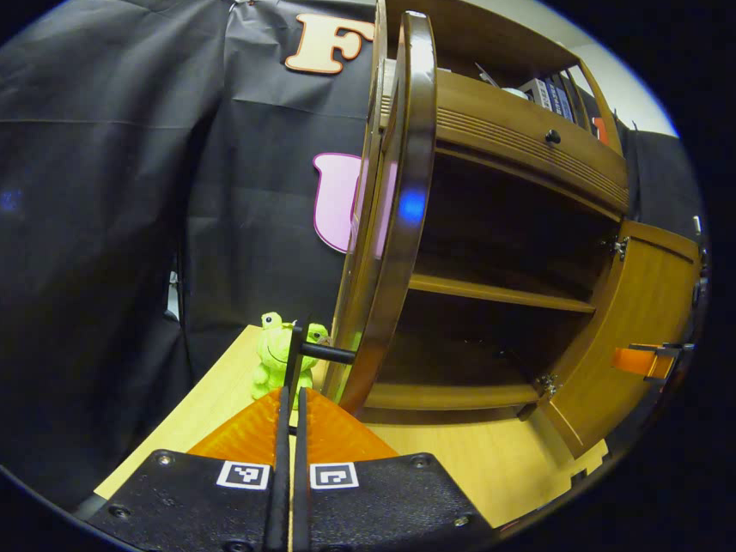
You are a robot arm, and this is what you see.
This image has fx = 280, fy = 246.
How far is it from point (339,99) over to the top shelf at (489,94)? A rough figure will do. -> 0.61 m.
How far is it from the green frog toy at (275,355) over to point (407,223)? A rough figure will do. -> 0.45 m.
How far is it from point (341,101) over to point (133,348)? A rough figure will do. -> 1.05 m.
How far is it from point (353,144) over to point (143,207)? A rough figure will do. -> 0.64 m.
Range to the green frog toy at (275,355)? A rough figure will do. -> 0.52 m.
